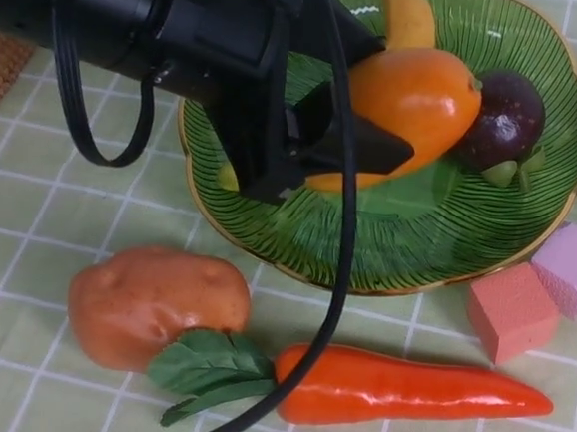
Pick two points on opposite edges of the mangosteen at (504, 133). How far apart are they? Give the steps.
Real span ≈ 6.3 cm
Edges: (487, 179), (525, 78)
Span in the image = √((525 − 487)² + (179 − 78)²) = 108 px
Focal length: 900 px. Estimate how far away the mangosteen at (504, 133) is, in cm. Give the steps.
Depth = focal length × real span / span in the image = 900 × 6.3 / 108 = 52.5 cm
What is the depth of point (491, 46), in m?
0.594
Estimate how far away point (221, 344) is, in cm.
45.7
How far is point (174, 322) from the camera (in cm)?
46.0
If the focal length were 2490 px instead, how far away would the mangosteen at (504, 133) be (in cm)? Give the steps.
Depth = focal length × real span / span in the image = 2490 × 6.3 / 108 = 145.2 cm
